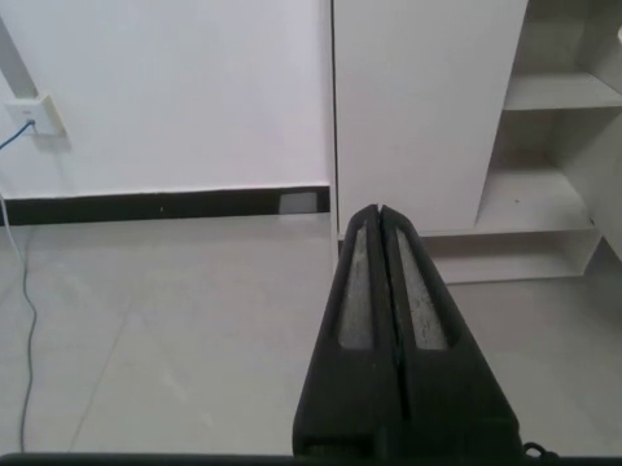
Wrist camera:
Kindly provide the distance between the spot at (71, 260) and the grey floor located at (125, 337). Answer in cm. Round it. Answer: Approximately 27 cm.
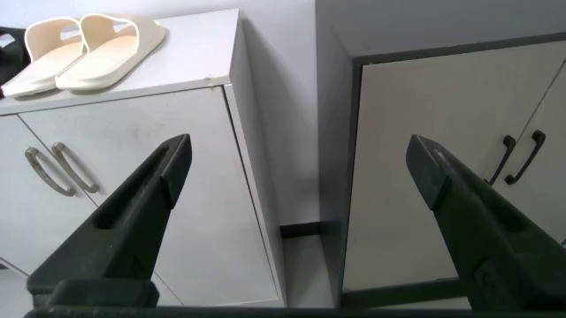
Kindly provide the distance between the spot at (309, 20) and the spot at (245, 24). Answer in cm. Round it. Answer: Approximately 14 cm.
